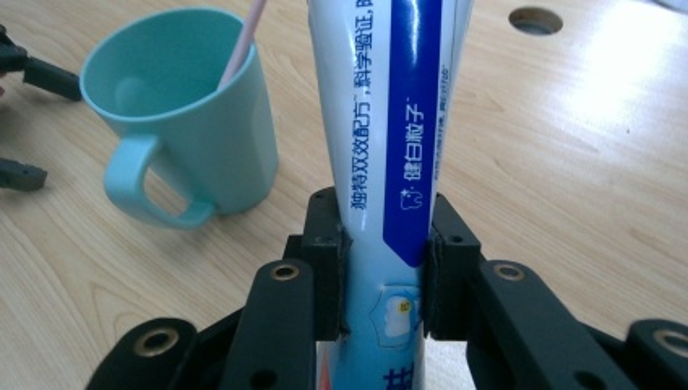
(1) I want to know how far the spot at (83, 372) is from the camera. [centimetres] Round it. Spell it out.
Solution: nineteen centimetres
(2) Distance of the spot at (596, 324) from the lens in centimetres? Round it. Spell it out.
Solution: nineteen centimetres
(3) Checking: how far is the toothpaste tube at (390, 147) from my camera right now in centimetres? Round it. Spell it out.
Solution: eight centimetres
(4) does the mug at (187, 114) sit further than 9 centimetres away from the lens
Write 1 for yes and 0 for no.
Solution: 1
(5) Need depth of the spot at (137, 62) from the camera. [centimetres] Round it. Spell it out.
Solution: twenty centimetres
